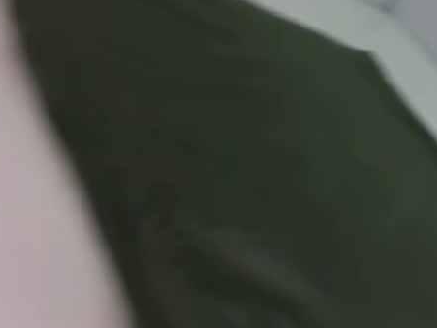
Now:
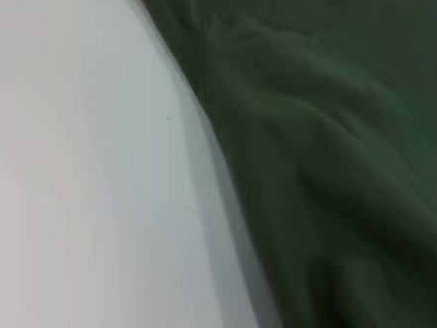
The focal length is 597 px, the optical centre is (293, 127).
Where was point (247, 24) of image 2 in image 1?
[179, 221]
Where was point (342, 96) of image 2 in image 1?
[267, 305]
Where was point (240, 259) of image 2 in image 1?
out of view
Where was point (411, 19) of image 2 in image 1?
[343, 221]
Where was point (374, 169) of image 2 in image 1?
out of view
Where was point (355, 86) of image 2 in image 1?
[282, 295]
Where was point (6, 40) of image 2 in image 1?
out of view
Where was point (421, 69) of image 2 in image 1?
[350, 275]
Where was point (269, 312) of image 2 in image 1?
out of view
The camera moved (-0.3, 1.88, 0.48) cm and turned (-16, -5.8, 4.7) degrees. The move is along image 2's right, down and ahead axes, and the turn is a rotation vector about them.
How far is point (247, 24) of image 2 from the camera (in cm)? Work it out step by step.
In image 1: (179, 221)
Lens distortion: small
Corrected for the turn = (179, 221) rotated by (16, 5.8, -4.7) degrees = (243, 59)
Shift in y = 59 - 24 = 35 px
Pixels from centre = 59 - 127 = -68 px
Depth = (focal length × move down - pixels from centre × move ahead) / shift = (597 × 1.88 - (-68) × 0.48) / 35 = (1122.36 - (-32.64)) / 35 = 1155 / 35 = 33.0 cm
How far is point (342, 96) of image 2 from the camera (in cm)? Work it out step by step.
In image 1: (267, 305)
Lens distortion: small
Corrected for the turn = (267, 305) rotated by (16, 5.8, -4.7) degrees = (335, 132)
Shift in y = 132 - 96 = 36 px
Pixels from centre = 132 - 127 = 5 px
Depth = (focal length × move down - pixels from centre × move ahead) / shift = (597 × 1.88 - 5 × 0.48) / 36 = (1122.36 - 2.4) / 36 = 1119.96 / 36 = 31.1 cm
